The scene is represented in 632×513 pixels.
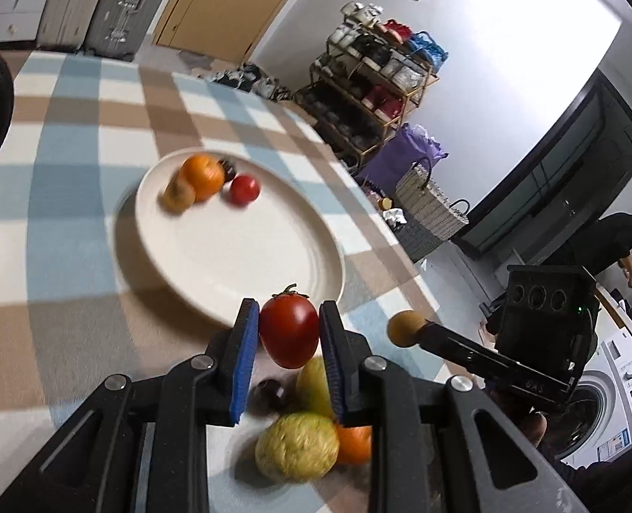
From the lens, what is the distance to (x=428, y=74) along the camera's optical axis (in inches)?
56.73

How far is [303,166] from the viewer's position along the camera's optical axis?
48.1 centimetres

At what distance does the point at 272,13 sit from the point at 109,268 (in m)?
3.07

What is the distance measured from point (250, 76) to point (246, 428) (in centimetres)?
263.3

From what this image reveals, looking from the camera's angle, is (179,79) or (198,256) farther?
(179,79)

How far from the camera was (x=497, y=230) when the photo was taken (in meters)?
2.58

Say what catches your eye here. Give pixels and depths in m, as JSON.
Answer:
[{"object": "red tomato", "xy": [290, 330], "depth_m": 0.118}, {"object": "white plate", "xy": [250, 263], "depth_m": 0.268}, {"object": "shoe rack", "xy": [371, 81], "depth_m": 1.718}, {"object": "rough green fruit", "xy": [296, 446], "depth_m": 0.141}, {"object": "dark berry", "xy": [270, 393], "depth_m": 0.191}]

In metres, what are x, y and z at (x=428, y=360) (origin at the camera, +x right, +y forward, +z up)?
(0.159, 0.362, -0.147)

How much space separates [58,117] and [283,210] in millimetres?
305

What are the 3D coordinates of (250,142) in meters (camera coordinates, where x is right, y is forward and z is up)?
(-0.102, 0.420, 0.179)

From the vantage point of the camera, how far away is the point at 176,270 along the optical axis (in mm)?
208

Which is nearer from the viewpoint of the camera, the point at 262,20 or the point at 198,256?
the point at 198,256

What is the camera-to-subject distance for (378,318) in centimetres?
35.0

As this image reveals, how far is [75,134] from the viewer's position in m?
0.20

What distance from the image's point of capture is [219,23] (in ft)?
6.04

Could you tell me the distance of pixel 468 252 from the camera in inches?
107.07

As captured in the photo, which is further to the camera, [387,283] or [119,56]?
[119,56]

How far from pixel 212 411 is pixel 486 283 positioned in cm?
312.9
